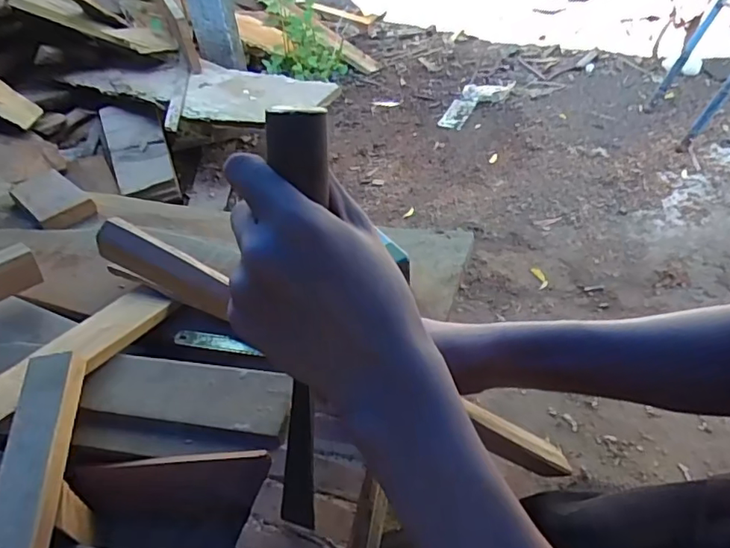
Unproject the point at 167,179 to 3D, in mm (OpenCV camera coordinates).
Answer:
(-700, -335, 1945)

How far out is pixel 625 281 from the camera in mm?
1602

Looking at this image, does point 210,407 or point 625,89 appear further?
point 625,89

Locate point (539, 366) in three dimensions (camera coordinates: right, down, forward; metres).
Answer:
(0.135, 0.072, 0.426)

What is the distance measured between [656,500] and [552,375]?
12.9 cm

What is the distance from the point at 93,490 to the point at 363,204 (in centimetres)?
159.5

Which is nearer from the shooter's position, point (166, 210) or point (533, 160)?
point (166, 210)

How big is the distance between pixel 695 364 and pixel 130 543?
480 millimetres

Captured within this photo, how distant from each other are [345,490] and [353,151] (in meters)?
2.068

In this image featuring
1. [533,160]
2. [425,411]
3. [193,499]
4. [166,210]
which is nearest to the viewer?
[425,411]

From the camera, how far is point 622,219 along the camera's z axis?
1830 millimetres

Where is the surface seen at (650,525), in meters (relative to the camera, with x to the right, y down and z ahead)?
(0.212, 0.187, 0.408)

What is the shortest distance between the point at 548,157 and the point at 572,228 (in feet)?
1.551

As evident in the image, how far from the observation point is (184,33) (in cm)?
200.1

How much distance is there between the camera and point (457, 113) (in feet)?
8.332

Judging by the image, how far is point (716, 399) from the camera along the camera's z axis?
16.38 inches

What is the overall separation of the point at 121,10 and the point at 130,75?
27.4 cm

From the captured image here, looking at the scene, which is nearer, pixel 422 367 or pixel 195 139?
pixel 422 367

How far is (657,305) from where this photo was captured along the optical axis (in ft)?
4.989

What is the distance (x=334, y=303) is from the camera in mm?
250

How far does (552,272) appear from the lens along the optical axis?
166.0 centimetres

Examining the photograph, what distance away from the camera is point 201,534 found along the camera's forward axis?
454 mm

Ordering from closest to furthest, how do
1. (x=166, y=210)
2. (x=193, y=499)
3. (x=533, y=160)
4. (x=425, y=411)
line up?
(x=425, y=411), (x=193, y=499), (x=166, y=210), (x=533, y=160)
